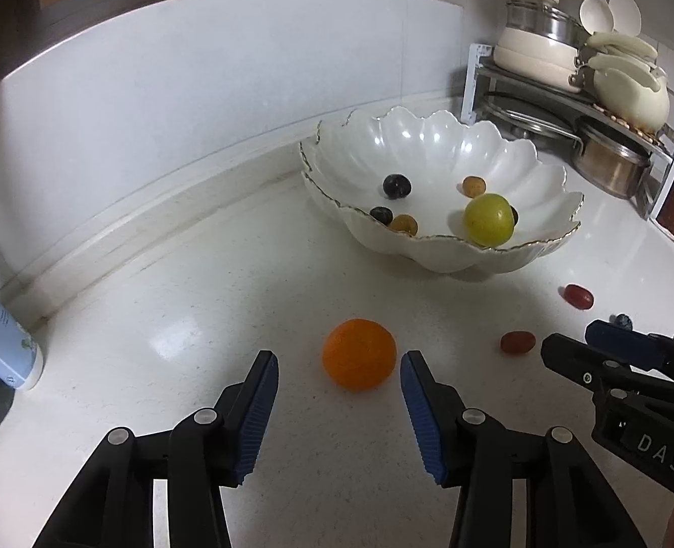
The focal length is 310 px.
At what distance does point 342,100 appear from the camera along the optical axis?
1.245 feet

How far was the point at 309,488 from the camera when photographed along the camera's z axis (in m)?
0.147

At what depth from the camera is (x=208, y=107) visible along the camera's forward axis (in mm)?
272

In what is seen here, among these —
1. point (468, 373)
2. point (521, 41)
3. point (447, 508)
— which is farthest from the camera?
point (521, 41)

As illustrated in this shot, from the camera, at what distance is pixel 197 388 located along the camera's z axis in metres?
0.191

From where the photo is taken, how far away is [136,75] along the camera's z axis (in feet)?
0.651

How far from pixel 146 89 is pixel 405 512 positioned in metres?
0.388

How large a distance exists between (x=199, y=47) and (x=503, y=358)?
0.384 metres

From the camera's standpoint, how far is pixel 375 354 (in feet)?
0.576

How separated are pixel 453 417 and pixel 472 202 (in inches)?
8.63

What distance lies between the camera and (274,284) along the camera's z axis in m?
0.256

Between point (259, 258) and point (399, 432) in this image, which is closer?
point (399, 432)

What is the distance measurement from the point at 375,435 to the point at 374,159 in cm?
30.0

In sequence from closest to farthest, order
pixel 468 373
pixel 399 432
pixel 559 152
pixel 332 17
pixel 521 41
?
1. pixel 399 432
2. pixel 468 373
3. pixel 332 17
4. pixel 521 41
5. pixel 559 152

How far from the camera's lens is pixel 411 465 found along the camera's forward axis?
15.4 centimetres

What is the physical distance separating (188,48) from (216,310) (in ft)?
0.832

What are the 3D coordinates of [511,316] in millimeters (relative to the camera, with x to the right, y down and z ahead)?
(141, 34, 222)

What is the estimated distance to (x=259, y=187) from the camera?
35.8 centimetres

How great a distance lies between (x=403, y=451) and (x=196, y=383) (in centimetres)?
14.6

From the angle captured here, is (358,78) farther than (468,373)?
Yes

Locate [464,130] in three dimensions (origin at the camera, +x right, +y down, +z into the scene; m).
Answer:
(0.168, -0.190, 0.356)

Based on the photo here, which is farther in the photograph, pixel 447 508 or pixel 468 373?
pixel 468 373

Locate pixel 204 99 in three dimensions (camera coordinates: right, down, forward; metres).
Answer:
(-0.137, -0.181, 0.263)
